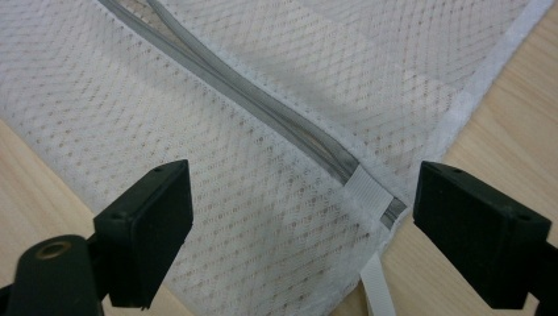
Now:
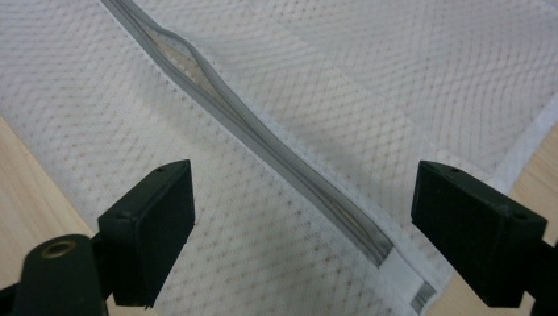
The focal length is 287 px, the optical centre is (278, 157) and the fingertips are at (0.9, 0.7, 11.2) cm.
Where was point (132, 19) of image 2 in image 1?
out of view
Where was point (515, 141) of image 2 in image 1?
[484, 55]
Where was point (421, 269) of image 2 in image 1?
[389, 184]
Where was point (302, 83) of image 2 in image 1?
[259, 18]
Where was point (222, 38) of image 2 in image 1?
out of view
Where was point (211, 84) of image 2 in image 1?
[168, 28]
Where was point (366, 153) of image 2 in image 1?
[328, 79]
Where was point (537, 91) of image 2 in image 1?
[508, 5]
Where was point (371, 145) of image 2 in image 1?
[334, 72]
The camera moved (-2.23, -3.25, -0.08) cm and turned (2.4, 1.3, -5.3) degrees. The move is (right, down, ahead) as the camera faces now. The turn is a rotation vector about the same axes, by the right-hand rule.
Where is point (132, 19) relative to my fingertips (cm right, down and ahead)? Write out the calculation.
Match in image 1: out of view, so can't triangulate
Estimated depth ≈ 18.6 cm
Right of the camera ≈ -9.6 cm
Down from the camera ≈ -9.1 cm
Offset = (right, down, depth) − fingertips = (-9.6, -9.1, 18.6) − (0.9, 0.7, 11.2) = (-10.5, -9.8, 7.4) cm
Would closing now pinch that exact spot? no
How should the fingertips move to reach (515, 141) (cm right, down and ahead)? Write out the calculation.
Match in image 1: (484, 55)
Lens distortion: small
Without the rotation = (484, 55) rotated by (-2.4, -1.3, 5.3) degrees = (480, 88)
Shift in y = 88 − 141 = -53 px
Pixels from centre = 88 − 157 = -69 px
Depth = (focal length × move down − pixels from centre × move ahead) / shift = (287 × (-3.25) − (-69) × (-0.08)) / (-53) = (-932.75 − 5.52) / (-53) = -938.27 / (-53) = 17.7 cm
Right of the camera ≈ 14.8 cm
Down from the camera ≈ -1.0 cm
Offset = (right, down, depth) − fingertips = (14.8, -1.0, 17.7) − (0.9, 0.7, 11.2) = (13.9, -1.7, 6.5) cm
Would closing now pinch that exact spot? no
